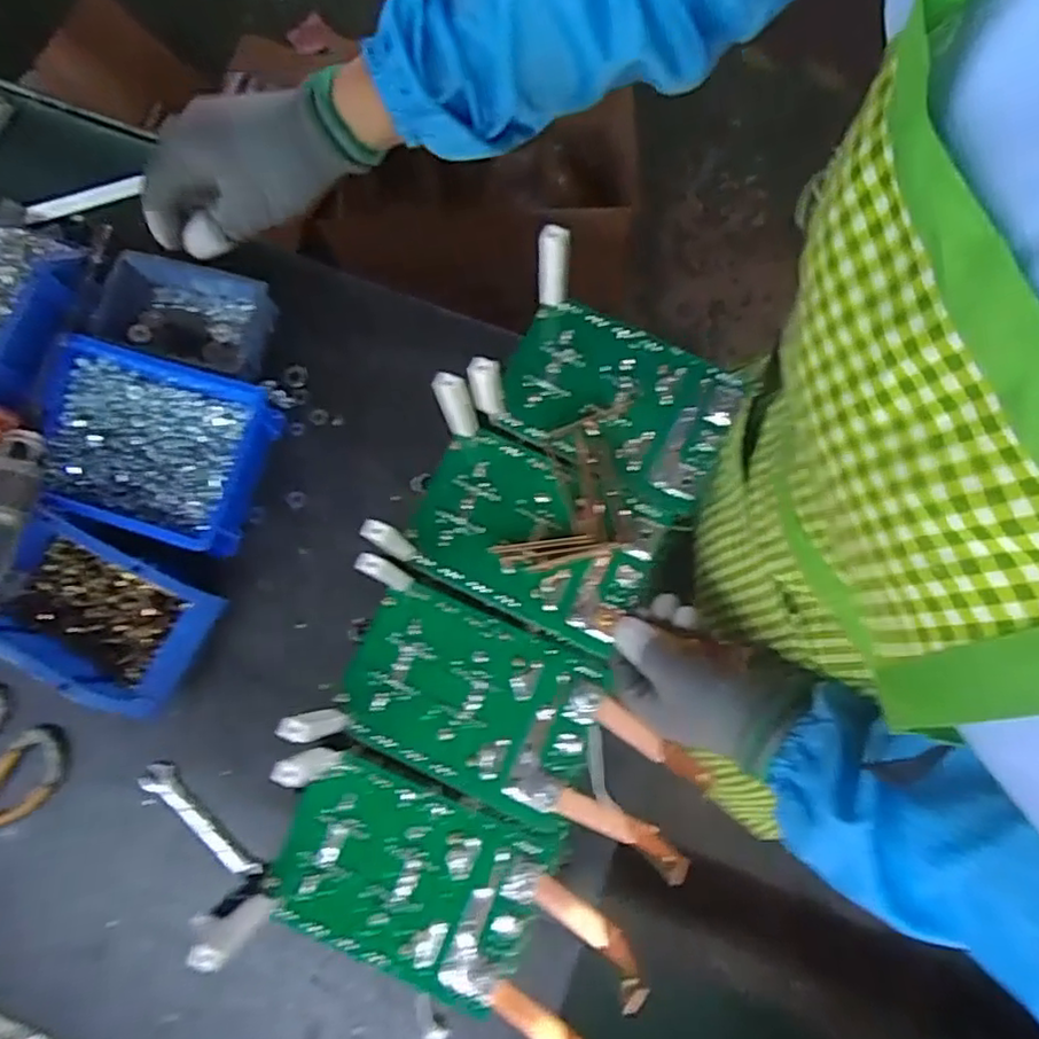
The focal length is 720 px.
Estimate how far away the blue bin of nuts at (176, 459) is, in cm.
63.7
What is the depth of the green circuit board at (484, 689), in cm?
48.7
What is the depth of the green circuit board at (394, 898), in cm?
46.8
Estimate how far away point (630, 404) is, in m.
0.520
